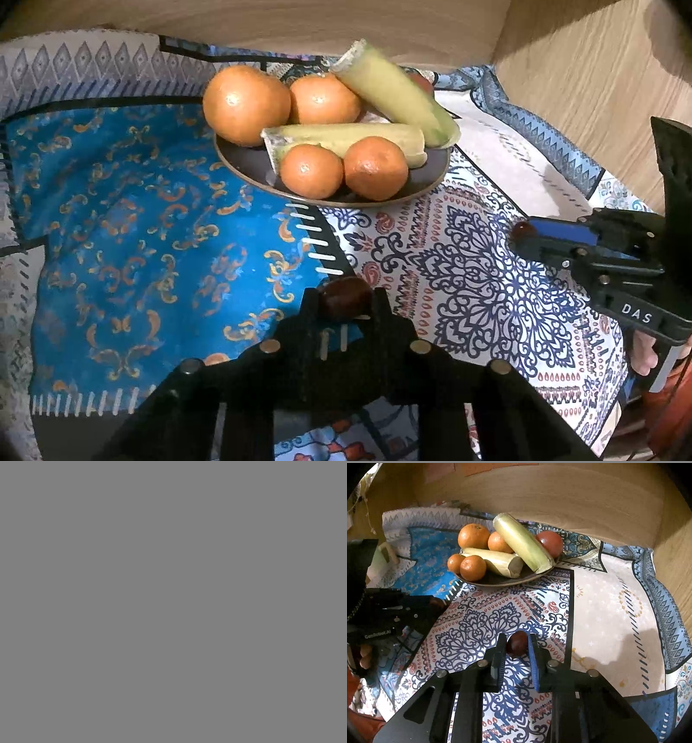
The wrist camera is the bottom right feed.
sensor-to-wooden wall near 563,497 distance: 20.7 centimeters
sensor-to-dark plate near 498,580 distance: 18.6 centimeters
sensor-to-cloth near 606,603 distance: 15.8 centimeters
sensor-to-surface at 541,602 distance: 16.5 centimeters
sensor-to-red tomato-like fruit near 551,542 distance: 17.8 centimeters
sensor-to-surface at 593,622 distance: 14.1 centimeters
